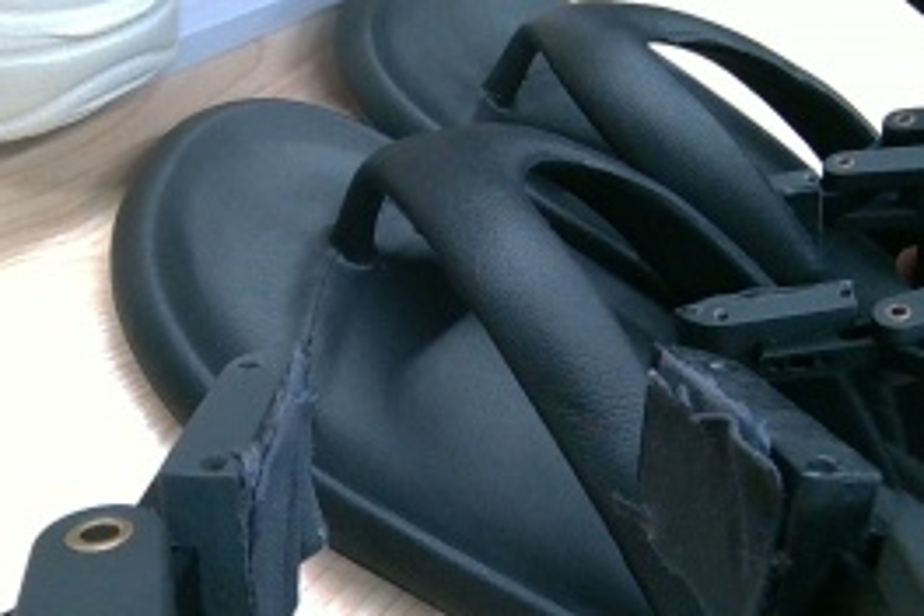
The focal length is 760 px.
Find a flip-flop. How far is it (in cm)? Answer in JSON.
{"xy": [337, 250], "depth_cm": 19.7}
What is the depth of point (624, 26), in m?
0.215
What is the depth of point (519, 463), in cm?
17.9
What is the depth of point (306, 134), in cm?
21.3
